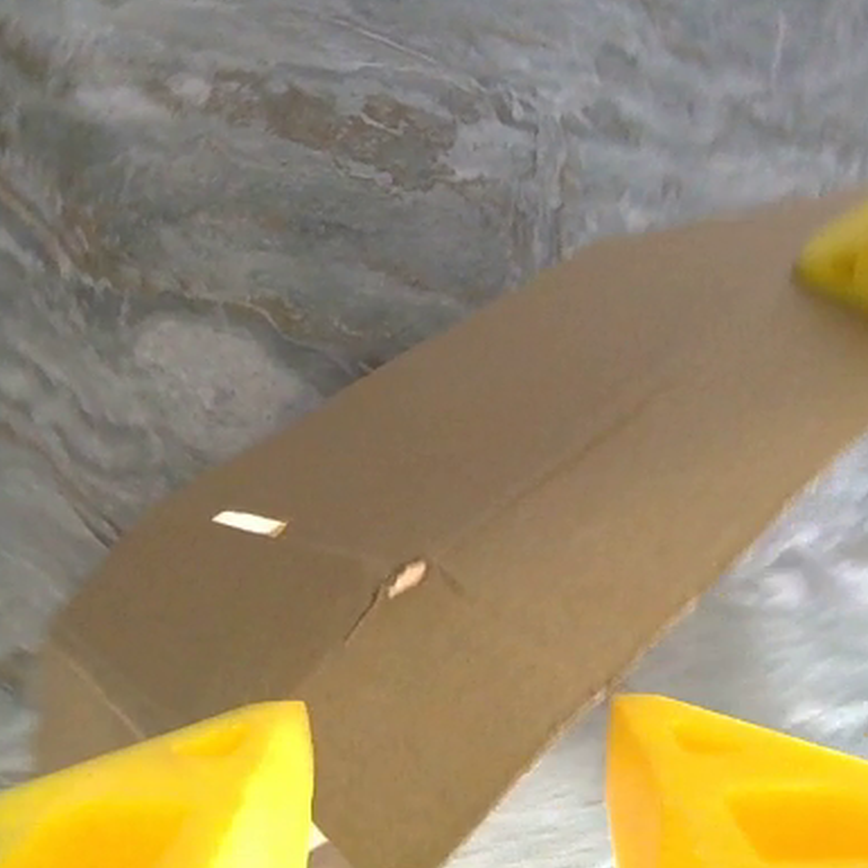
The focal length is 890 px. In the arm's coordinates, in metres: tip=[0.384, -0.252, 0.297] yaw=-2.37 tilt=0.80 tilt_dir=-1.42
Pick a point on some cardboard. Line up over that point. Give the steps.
Cardboard: pixel (508, 508)
Where the gripper would land: (261, 682)
Gap right in the image: about 0.037 m
Gap up in the image: about 0.030 m
Image right, in the arm's axes = (cos(yaw), sin(yaw)) = (cos(-2.37), sin(-2.37)) = (-0.717, -0.697)
Image up, in the arm's axes = (-sin(yaw), cos(yaw)) = (0.697, -0.717)
Move = gap right * image right + gap up * image up = 0.037 * (-0.717, -0.697) + 0.030 * (0.697, -0.717) = (-0.006, -0.047) m
New position = tip + move = (0.384, -0.252) + (-0.006, -0.047) = (0.378, -0.299) m
Length of the move = sqrt((-0.006)^2 + (-0.047)^2) = 0.047 m
Lined up to begin with (within 0.02 m)? 0.047 >= 0.02, so no
